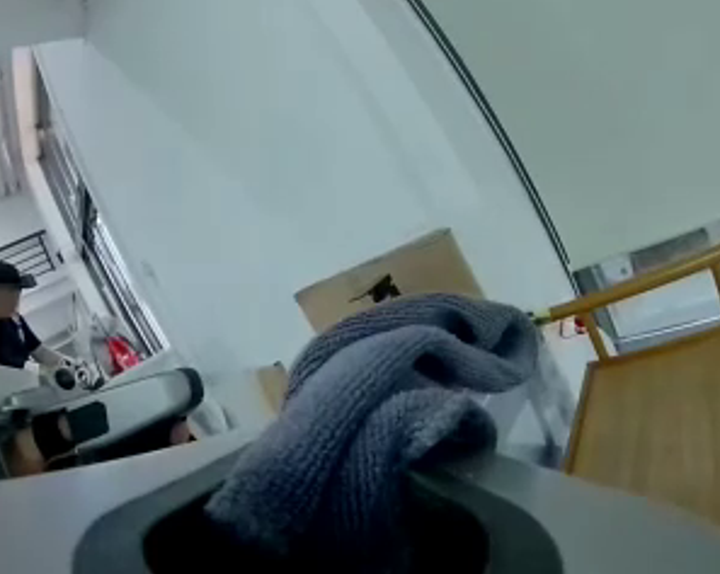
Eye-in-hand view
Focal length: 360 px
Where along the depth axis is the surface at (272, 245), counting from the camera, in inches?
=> Approximately 45.4 in.
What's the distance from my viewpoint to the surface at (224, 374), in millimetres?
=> Maybe 1962 mm.
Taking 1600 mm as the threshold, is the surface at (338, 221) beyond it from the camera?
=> no
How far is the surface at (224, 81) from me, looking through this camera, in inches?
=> Somewhere near 36.9 in.
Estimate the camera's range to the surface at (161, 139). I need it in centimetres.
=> Roughly 131.7 cm from the viewpoint.
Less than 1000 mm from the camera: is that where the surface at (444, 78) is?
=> yes
